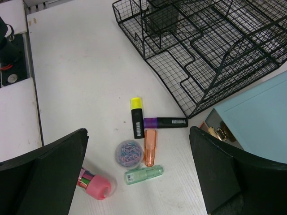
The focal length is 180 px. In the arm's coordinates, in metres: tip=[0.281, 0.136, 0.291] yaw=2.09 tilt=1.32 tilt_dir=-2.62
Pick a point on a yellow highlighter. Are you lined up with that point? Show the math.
Yellow highlighter: pixel (137, 117)
Going straight down, the gripper lands at: (147, 169)
Gap right in the image ≈ -0.021 m
Gap up in the image ≈ 0.120 m
Image right, in the arm's axes = (cos(yaw), sin(yaw)) = (cos(2.09), sin(2.09)) = (-0.496, 0.868)
Image up, in the arm's axes = (-sin(yaw), cos(yaw)) = (-0.868, -0.496)
Move = gap right × image right + gap up × image up = -0.021 × (-0.496, 0.868) + 0.120 × (-0.868, -0.496) = (-0.094, -0.078) m
Target = tip + move = (0.281, 0.136) + (-0.094, -0.078) = (0.187, 0.058) m
Length of the move = √((-0.094)² + (-0.078)²) = 0.122 m
Lined up (within 0.02 m)? 0.122 ≥ 0.02, so no
